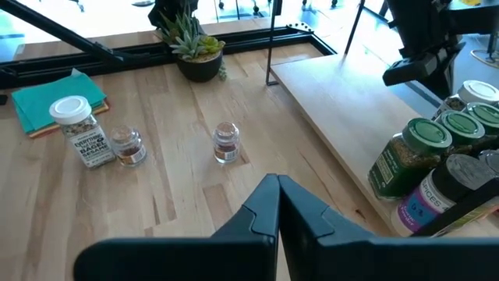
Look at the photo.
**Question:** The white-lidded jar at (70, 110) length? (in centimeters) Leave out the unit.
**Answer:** 10.9

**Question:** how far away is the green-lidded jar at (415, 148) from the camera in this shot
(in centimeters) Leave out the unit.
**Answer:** 26.2

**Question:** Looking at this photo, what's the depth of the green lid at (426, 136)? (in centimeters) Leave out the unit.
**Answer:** 26.0

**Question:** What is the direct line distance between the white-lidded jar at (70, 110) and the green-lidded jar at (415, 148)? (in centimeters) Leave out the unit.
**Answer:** 41.1

